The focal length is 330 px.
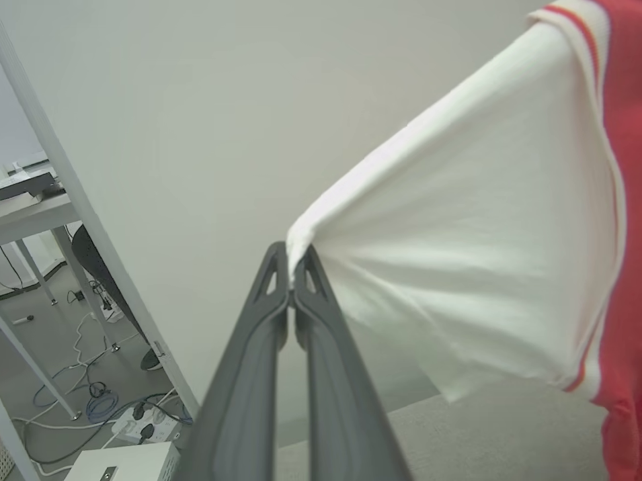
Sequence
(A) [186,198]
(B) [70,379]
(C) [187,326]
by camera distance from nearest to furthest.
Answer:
(A) [186,198] < (C) [187,326] < (B) [70,379]

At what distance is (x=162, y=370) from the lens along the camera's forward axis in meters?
1.189

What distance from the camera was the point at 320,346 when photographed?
72 millimetres

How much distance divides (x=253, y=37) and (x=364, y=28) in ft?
0.499

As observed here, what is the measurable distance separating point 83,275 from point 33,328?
107.4 cm

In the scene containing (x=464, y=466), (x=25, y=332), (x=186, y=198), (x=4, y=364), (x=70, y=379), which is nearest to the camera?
(x=464, y=466)

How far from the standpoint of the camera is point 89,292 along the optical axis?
4.055 ft

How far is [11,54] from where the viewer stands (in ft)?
1.200

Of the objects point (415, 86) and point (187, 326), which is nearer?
point (415, 86)

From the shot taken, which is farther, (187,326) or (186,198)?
(187,326)

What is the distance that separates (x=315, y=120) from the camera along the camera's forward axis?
48.2 centimetres

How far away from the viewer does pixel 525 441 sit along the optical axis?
1.349ft

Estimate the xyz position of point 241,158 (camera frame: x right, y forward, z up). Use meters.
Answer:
(-0.120, 0.483, 0.126)

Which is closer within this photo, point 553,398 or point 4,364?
point 553,398

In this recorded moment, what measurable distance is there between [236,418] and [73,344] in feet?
6.585

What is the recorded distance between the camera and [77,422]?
104.8 cm

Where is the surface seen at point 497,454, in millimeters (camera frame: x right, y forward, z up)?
(202, 404, -247)

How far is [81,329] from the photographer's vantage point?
164.7 cm

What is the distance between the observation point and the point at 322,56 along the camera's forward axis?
1.476ft

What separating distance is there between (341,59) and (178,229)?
13.96 inches

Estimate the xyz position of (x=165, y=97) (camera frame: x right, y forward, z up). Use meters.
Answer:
(-0.216, 0.427, 0.202)

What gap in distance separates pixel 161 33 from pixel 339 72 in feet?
0.813

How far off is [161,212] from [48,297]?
244.7cm
